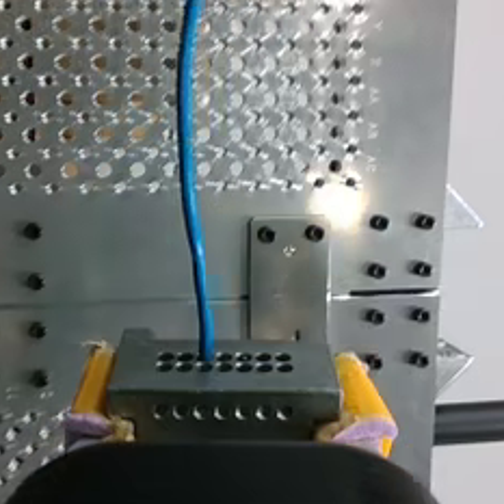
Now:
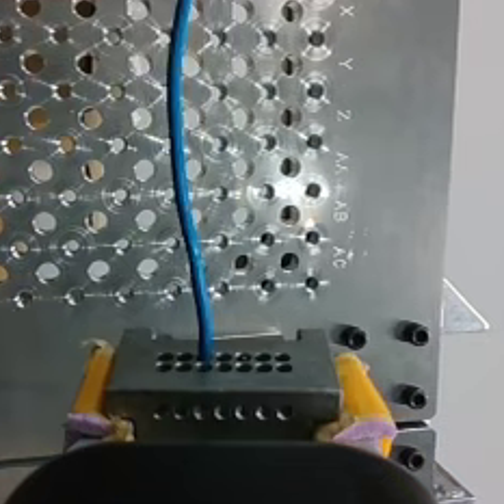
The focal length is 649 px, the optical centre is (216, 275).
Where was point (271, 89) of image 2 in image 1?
[324, 44]
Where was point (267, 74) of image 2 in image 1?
[321, 33]
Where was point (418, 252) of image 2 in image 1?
[427, 162]
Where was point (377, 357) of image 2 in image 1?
[394, 240]
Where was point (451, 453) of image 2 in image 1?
[454, 323]
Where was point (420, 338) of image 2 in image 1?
[428, 223]
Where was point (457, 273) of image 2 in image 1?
[458, 183]
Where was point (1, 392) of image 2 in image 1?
[137, 249]
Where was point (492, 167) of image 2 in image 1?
[484, 104]
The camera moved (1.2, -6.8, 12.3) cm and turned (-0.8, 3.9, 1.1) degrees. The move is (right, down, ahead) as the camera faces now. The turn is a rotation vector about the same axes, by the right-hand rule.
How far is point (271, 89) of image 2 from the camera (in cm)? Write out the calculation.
In image 1: (324, 44)
Lens distortion: small
With the camera's turn undone = (324, 44) rotated by (0.8, -3.9, -1.1) degrees = (275, 34)
Disparity in y = 34 − 89 = -55 px
Pixels from centre = 34 − 275 = -241 px
Depth = (focal length × move down − pixels from centre × move ahead) ÷ disparity = (649 × (-6.8) − (-241) × 12.3) ÷ (-55) = (-4413.2 − (-2964.3)) ÷ (-55) = -1448.9 ÷ (-55) = 26.3 cm
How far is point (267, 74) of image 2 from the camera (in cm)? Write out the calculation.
In image 1: (321, 33)
Lens distortion: small
With the camera's turn undone = (321, 33) rotated by (0.8, -3.9, -1.1) degrees = (272, 23)
Disparity in y = 23 − 74 = -51 px
Pixels from centre = 23 − 275 = -252 px
Depth = (focal length × move down − pixels from centre × move ahead) ÷ disparity = (649 × (-6.8) − (-252) × 12.3) ÷ (-51) = (-4413.2 − (-3099.6)) ÷ (-51) = -1313.6 ÷ (-51) = 25.8 cm
